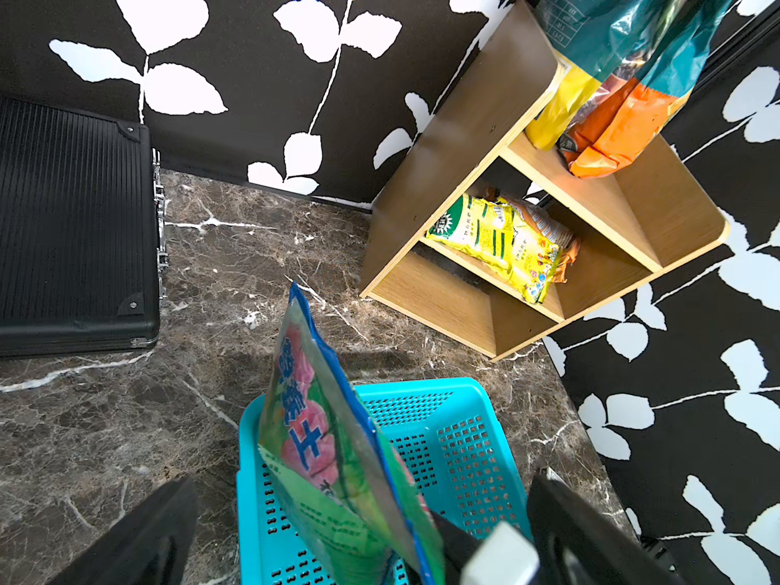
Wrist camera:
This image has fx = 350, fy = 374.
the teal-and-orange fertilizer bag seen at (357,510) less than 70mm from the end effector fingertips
No.
